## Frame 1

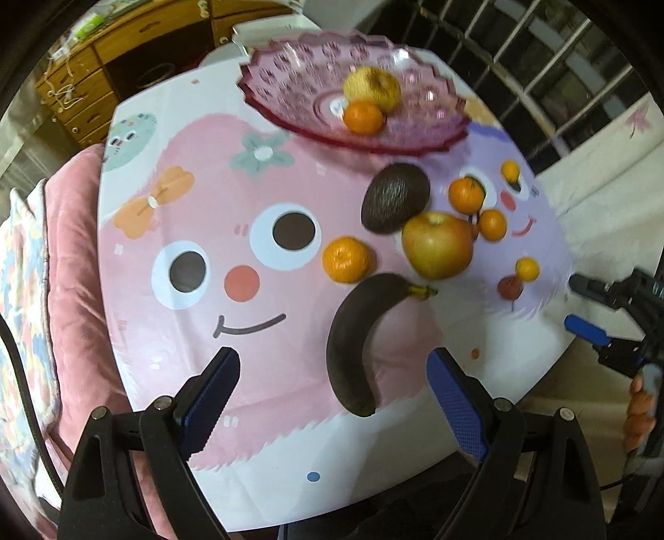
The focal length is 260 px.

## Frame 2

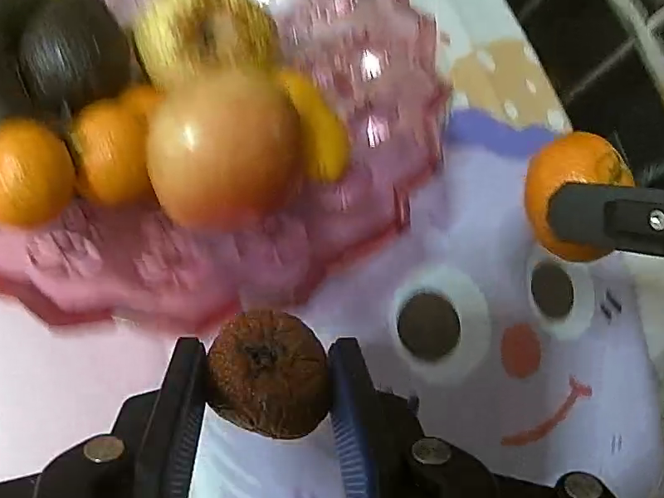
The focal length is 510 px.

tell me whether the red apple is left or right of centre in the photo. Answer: left
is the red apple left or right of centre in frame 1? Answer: right
